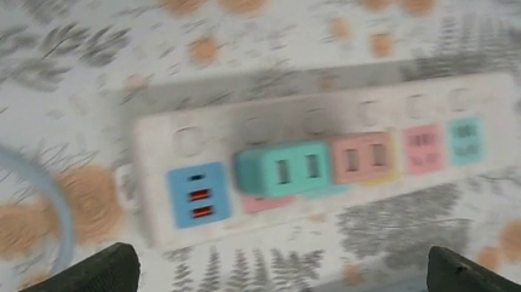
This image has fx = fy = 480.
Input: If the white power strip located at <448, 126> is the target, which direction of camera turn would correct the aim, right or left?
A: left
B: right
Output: B
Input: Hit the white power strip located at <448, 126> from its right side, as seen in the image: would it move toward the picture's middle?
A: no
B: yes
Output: B
